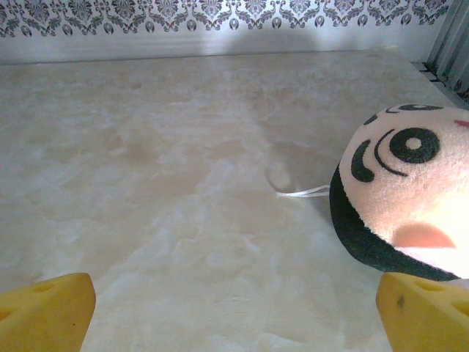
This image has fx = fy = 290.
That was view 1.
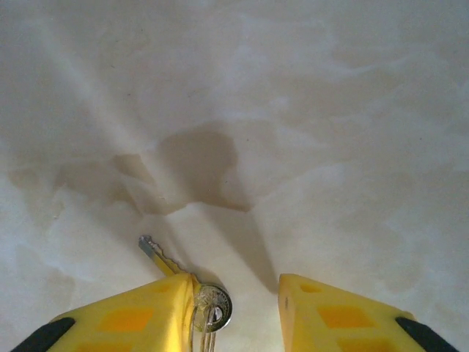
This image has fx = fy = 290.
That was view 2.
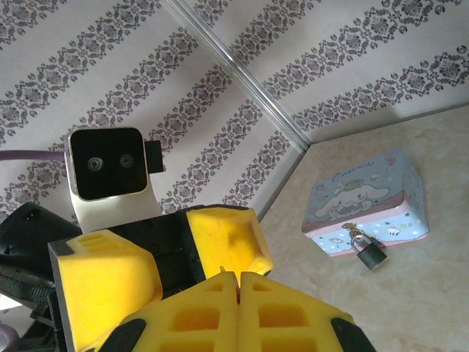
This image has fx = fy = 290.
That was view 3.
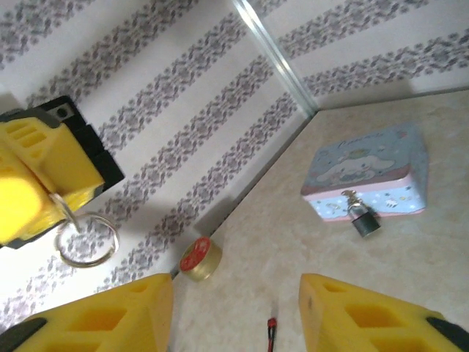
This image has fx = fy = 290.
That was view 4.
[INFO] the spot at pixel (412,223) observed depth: 40.5 centimeters
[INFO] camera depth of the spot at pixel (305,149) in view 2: 9.0 centimeters
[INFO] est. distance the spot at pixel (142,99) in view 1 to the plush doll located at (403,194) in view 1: 30.4 centimeters
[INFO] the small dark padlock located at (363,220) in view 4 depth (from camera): 43.4 centimeters
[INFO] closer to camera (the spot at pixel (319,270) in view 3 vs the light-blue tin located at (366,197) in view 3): the light-blue tin located at (366,197) in view 3
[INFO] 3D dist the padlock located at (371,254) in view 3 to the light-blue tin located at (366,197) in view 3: 8.4 centimeters
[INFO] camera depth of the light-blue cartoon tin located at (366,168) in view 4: 43.4 centimeters
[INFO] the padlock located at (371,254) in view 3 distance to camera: 42.0 centimeters
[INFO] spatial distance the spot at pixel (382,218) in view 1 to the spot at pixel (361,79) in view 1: 28.9 centimeters
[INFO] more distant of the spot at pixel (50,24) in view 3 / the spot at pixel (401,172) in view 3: the spot at pixel (50,24) in view 3
